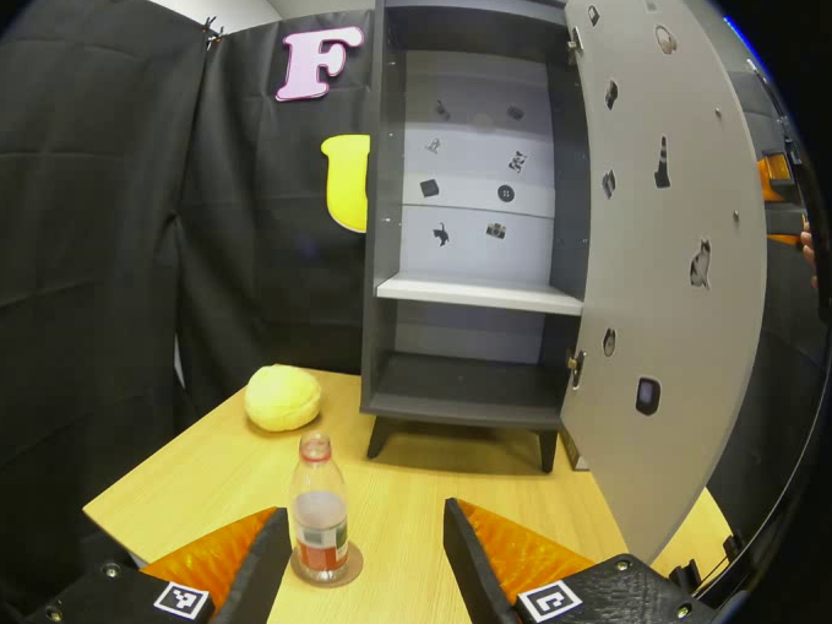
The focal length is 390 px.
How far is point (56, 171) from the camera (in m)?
0.699
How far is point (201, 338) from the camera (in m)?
1.264
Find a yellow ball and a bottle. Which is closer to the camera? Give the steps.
Yellow ball: pixel (284, 389), depth ≈ 75.9 cm
Bottle: pixel (316, 511), depth ≈ 37.4 cm
Compare the depths: 37.4 < 75.9
Closer to the camera: bottle
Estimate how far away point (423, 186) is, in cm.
83.1
